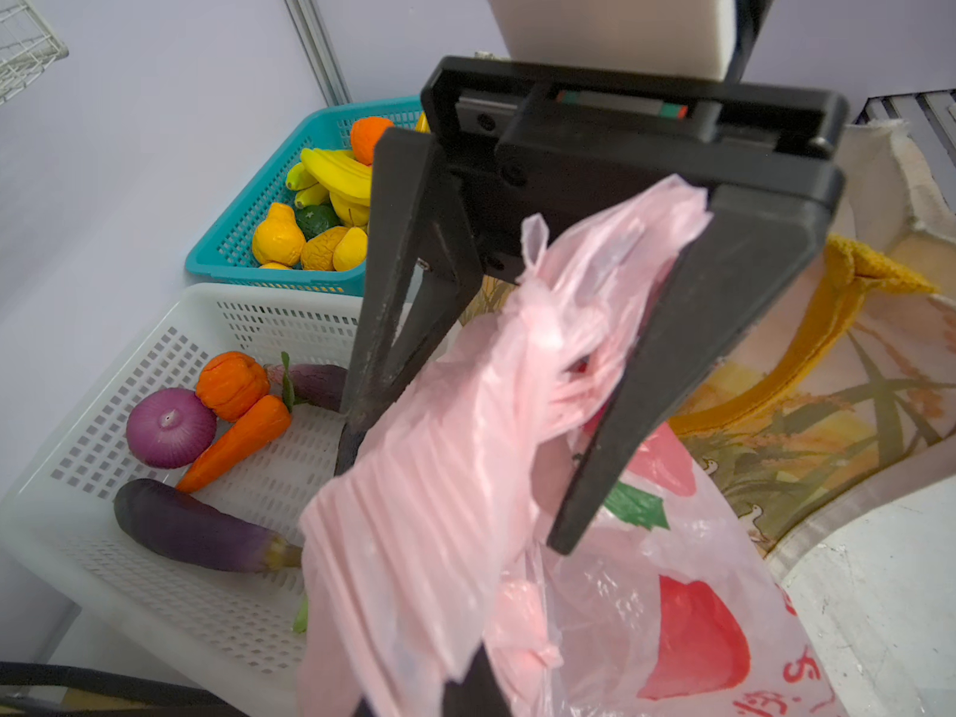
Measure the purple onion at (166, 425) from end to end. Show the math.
Physical size ≈ 7.2 cm
Opposite edges: (142, 400), (196, 457)
Apparent size = √((196 - 142)² + (457 - 400)²) = 79 px
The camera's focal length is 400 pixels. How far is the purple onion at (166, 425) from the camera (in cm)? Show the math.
Distance = focal length · physical size / apparent size = 400 · 7.2 / 79 = 36.5 cm
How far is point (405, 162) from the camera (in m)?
0.110
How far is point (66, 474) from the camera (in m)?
0.363
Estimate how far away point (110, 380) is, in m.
0.390
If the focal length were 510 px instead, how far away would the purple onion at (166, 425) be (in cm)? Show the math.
Distance = focal length · physical size / apparent size = 510 · 7.2 / 79 = 46.5 cm
